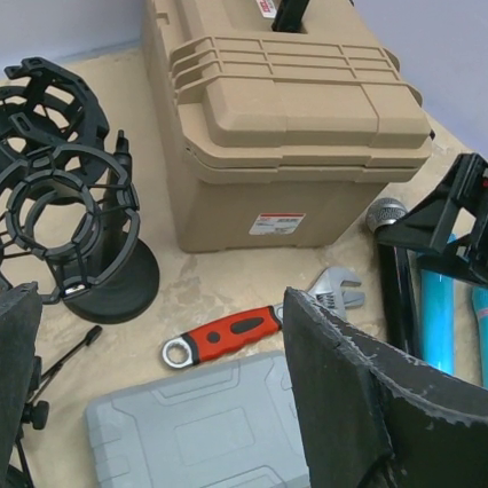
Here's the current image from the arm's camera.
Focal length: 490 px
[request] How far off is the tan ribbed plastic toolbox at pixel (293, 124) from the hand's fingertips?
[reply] 30.0 cm
